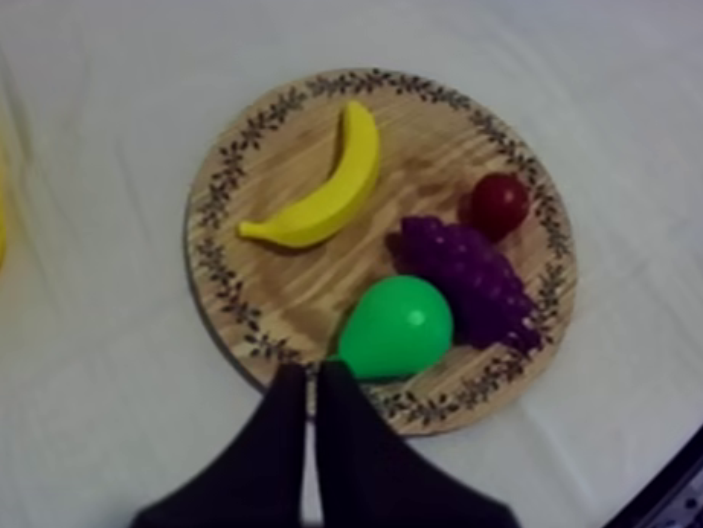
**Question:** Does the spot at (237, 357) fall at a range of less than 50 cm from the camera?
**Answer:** yes

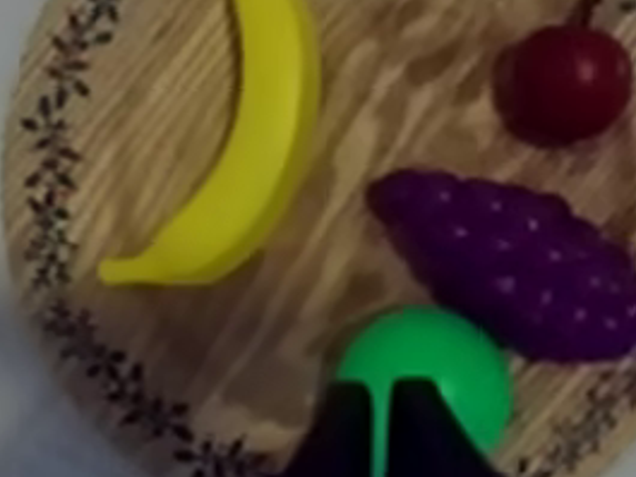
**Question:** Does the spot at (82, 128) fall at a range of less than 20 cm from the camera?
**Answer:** no

